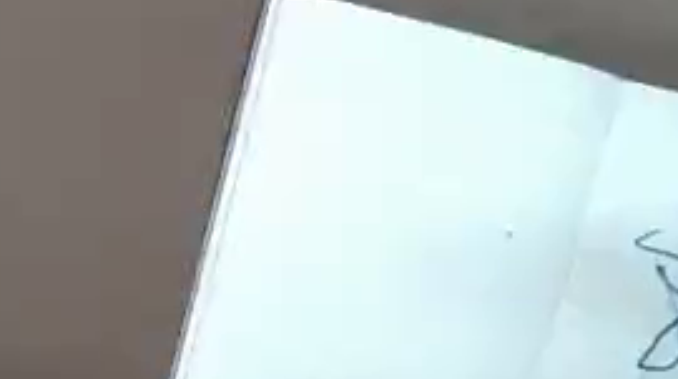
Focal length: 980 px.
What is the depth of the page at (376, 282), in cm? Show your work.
True size ≈ 14.1 cm
Edges: (208, 238), (548, 327)
Size in pixels = √((548 - 208)² + (327 - 238)²) = 351 px
Depth = focal length × true size / size in pixels = 980 × 14.1 / 351 = 39.4 cm
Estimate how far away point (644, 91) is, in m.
0.377
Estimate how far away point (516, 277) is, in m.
0.387
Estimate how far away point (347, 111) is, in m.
0.376
